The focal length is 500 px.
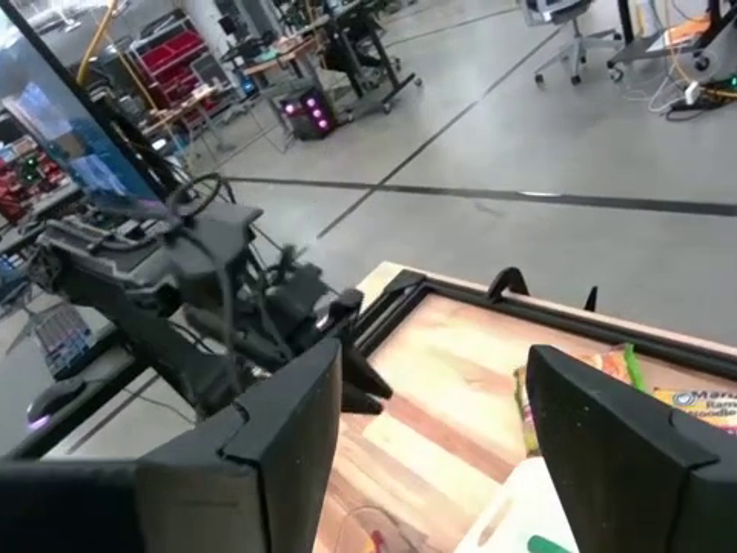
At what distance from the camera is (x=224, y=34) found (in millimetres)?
5490

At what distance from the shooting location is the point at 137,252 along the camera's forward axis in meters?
0.522

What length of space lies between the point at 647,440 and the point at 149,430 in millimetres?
2791

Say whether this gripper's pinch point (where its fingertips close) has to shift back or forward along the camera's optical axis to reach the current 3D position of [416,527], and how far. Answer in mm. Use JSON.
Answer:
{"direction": "forward", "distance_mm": 448}

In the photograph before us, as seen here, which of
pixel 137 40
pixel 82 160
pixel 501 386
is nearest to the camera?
pixel 501 386

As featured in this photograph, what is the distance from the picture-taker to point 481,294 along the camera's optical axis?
79.4cm

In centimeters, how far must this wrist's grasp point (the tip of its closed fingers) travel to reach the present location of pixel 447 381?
61.9

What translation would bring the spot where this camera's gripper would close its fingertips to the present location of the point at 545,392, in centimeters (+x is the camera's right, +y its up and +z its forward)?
(1.8, -0.3, -1.5)

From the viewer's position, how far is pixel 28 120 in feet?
3.968

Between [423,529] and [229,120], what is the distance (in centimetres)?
623.8

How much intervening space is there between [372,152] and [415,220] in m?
1.478

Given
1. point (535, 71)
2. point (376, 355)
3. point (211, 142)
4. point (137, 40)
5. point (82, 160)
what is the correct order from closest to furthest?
1. point (376, 355)
2. point (82, 160)
3. point (535, 71)
4. point (137, 40)
5. point (211, 142)

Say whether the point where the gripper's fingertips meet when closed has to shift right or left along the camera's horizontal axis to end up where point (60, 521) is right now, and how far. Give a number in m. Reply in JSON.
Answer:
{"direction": "left", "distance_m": 0.037}

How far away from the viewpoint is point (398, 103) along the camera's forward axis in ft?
16.528

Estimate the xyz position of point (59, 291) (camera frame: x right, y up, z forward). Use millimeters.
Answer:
(-388, -18, 642)

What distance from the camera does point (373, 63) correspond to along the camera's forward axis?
517.9 centimetres

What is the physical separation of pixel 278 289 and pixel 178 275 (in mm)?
81

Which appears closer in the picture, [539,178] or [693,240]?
[693,240]

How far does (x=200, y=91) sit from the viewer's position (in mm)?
5570

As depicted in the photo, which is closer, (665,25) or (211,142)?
(665,25)

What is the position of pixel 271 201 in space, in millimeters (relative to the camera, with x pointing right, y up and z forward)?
(-862, 662, 4495)

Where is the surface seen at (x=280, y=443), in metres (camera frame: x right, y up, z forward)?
(-0.011, -0.022, 0.066)

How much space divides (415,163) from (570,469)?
146.13 inches

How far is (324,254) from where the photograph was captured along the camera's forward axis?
3.208 metres

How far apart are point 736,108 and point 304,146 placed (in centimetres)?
391.6

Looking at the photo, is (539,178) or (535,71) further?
(535,71)

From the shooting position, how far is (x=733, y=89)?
2.490 meters
